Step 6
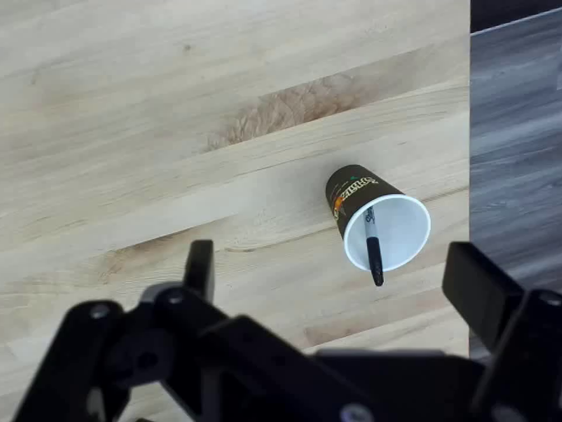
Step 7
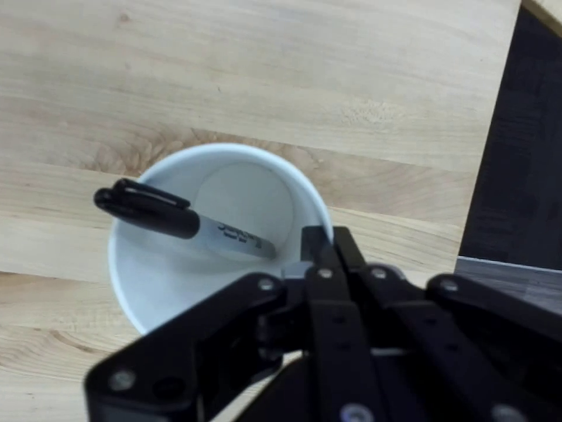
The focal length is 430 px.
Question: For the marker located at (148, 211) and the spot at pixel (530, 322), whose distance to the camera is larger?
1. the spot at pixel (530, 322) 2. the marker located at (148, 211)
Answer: 2.

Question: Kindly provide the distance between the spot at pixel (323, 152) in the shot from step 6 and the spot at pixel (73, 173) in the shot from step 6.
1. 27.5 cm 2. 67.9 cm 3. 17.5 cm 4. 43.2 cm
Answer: 1.

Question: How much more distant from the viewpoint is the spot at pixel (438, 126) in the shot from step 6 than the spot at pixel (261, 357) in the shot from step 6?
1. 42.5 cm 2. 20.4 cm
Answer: 1.

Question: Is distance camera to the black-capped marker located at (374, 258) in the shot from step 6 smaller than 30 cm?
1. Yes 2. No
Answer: 2.

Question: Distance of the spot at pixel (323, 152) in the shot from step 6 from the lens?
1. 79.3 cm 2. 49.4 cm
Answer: 2.

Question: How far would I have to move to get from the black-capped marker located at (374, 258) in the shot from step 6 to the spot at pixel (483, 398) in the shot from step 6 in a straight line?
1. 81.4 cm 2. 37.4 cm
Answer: 2.

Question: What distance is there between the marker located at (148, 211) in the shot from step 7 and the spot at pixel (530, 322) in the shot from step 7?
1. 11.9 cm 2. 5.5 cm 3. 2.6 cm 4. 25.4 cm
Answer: 1.

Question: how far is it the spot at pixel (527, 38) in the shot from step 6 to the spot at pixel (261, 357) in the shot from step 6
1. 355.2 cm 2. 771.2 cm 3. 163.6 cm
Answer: 3.

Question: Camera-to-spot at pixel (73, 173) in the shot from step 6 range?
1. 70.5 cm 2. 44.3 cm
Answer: 2.

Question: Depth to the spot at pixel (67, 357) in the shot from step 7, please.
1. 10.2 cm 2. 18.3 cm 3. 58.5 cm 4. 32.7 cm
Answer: 4.

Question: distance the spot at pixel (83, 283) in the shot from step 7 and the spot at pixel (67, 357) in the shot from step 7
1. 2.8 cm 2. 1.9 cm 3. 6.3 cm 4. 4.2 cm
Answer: 3.

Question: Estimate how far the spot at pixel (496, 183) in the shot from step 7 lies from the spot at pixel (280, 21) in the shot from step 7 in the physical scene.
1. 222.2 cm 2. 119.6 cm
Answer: 2.

